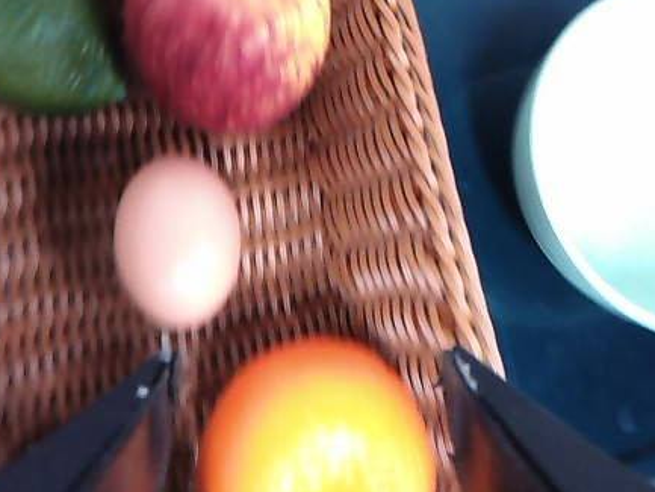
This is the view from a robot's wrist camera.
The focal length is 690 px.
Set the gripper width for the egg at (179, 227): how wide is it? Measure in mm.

43 millimeters

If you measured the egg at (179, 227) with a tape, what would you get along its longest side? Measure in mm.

60 millimeters

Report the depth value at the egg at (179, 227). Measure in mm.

232 millimeters

